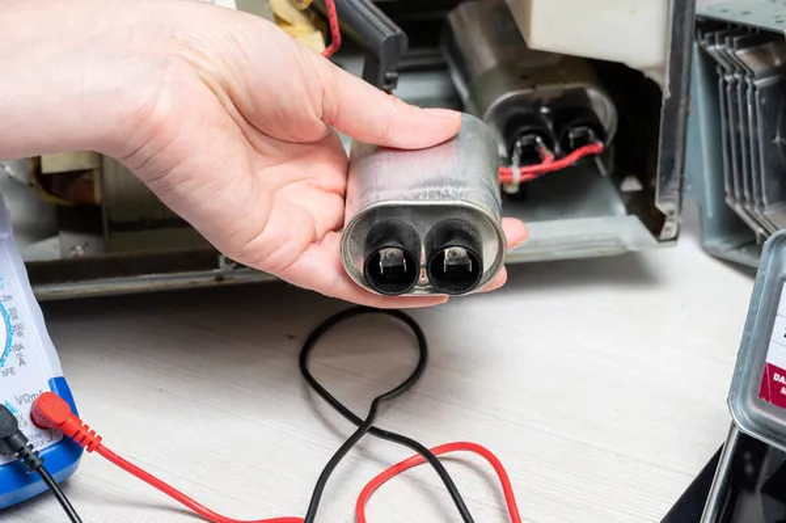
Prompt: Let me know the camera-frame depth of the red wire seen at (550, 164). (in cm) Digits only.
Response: 56.2

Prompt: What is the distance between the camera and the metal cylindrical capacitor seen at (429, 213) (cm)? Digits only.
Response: 46.4

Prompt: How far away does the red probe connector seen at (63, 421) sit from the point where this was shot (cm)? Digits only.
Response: 47.0

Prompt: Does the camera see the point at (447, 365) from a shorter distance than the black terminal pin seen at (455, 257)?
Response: no

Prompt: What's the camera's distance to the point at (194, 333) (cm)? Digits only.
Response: 56.9

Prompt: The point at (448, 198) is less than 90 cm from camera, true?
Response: yes

